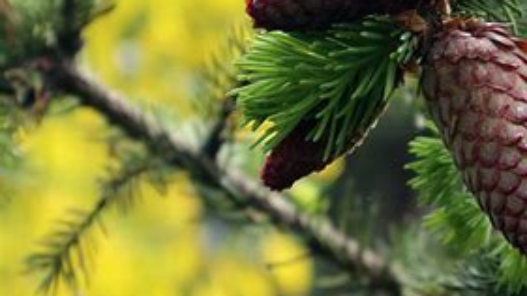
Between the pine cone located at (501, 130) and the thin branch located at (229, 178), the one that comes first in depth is the pine cone.
